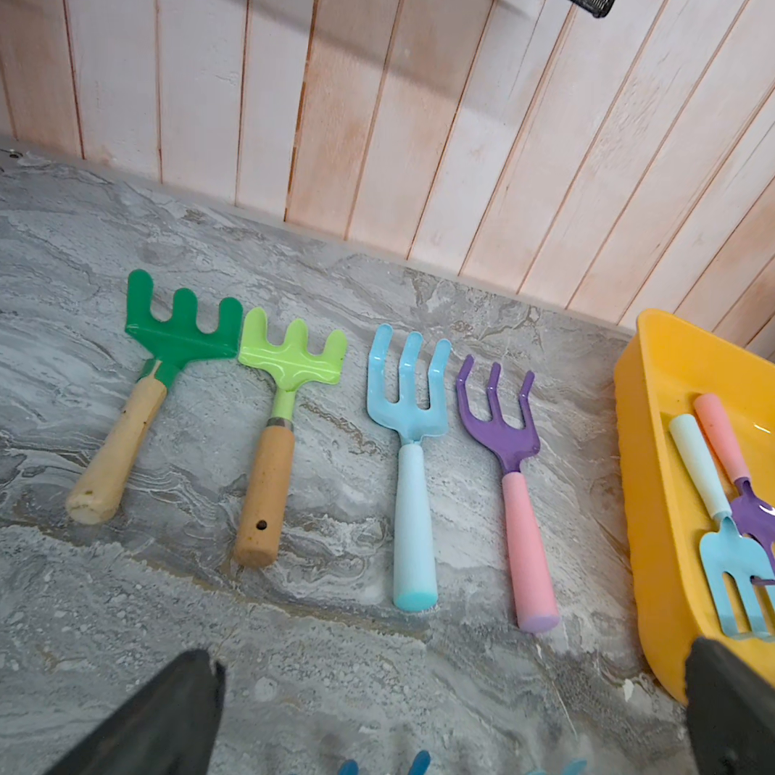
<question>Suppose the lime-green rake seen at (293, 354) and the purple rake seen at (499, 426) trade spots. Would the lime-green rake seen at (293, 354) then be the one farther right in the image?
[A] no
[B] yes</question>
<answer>[B]</answer>
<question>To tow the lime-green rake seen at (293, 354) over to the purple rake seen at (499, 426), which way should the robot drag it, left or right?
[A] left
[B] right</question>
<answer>[B]</answer>
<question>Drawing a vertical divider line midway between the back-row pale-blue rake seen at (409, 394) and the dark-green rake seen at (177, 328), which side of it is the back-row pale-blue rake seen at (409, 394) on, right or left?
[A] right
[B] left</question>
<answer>[A]</answer>
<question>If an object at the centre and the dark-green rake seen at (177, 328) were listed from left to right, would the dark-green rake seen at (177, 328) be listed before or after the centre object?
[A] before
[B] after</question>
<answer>[A]</answer>
